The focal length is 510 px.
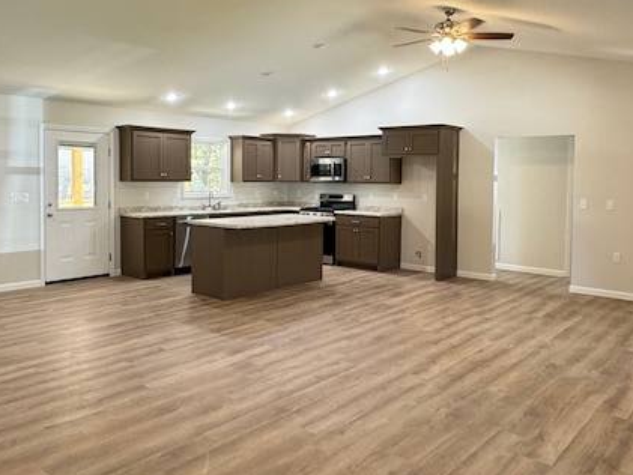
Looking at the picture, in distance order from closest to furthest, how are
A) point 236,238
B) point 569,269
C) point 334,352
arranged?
point 334,352
point 236,238
point 569,269

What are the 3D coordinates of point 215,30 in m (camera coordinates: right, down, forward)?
(-1.10, -2.26, 5.46)

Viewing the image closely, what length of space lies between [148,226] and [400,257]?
13.3 feet

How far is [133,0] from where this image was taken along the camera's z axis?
4530mm

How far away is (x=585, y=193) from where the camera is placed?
261 inches

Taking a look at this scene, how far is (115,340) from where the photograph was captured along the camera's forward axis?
183 inches

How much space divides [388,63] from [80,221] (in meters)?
5.06

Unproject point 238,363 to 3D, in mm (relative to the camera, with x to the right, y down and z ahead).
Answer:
(-620, 985, 4123)

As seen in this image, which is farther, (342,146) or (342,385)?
(342,146)

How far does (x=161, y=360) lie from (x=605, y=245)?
550cm

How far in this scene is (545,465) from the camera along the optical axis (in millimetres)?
2774

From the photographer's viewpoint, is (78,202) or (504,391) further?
(78,202)

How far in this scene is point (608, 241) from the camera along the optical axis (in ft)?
21.4

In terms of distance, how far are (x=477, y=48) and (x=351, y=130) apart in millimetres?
2570

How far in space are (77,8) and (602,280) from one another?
22.0 ft

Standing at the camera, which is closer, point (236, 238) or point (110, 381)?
point (110, 381)

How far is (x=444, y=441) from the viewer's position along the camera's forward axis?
2.99 m

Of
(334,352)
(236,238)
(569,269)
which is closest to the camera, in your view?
(334,352)

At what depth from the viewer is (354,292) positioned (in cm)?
673

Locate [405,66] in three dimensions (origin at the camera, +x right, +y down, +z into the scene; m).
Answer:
(1.37, -2.65, 7.83)

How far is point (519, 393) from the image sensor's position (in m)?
3.65

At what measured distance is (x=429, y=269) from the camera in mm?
8288

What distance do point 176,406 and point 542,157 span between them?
22.4ft
